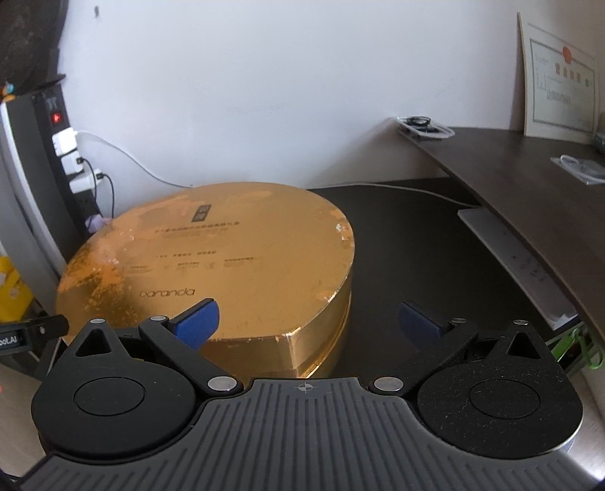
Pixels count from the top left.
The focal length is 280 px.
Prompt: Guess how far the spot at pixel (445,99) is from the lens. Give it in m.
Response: I'd estimate 0.463 m.

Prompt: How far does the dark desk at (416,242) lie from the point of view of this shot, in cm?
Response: It's roughly 44.8 cm from the lens.

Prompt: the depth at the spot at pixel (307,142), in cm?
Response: 51.1 cm.

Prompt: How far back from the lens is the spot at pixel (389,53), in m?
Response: It's roughly 0.413 m from the lens.

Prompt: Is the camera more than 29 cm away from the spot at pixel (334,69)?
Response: Yes

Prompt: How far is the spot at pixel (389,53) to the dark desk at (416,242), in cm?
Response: 34.3 cm

